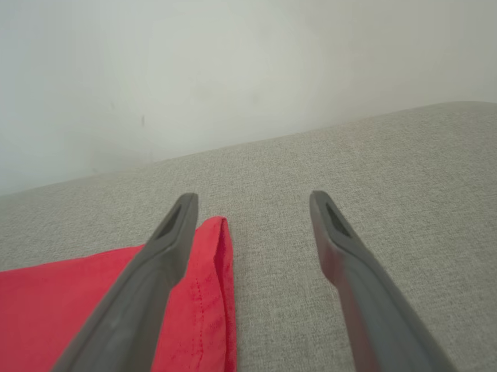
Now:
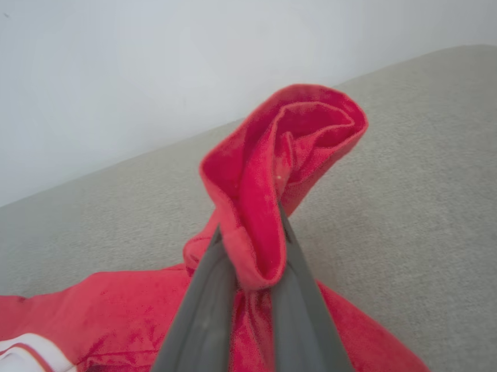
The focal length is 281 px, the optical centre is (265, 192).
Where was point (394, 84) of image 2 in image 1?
[406, 134]
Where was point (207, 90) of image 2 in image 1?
[171, 111]
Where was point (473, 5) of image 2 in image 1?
[472, 63]
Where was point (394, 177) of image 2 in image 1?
[439, 269]
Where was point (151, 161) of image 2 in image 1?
[78, 193]
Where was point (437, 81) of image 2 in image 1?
[459, 137]
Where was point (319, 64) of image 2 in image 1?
[306, 101]
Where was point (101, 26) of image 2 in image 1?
[44, 14]
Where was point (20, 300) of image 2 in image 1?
out of view
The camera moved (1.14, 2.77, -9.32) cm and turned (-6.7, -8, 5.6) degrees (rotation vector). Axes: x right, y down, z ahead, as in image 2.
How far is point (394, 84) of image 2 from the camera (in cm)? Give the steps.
Same point in image 1: (406, 134)
Lens distortion: small
Without the rotation = (406, 134) rotated by (6.7, 8, -5.6) degrees = (457, 74)
Shift in x = 457 − 394 = 63 px
Pixels from centre = 457 − 265 = 192 px
Depth = (focal length × move right − pixels from centre × move ahead) / shift = (281 × 1.14 − 192 × (-9.32)) / 63 = (320.34 − (-1789.44)) / 63 = 2109.78 / 63 = 33.5 cm
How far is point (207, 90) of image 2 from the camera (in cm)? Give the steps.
Same point in image 1: (171, 111)
Lens distortion: small
Without the rotation = (171, 111) rotated by (6.7, 8, -5.6) degrees = (201, 86)
Shift in x = 201 − 207 = -6 px, too small to triangulate
Depth ≈ 52.1 cm
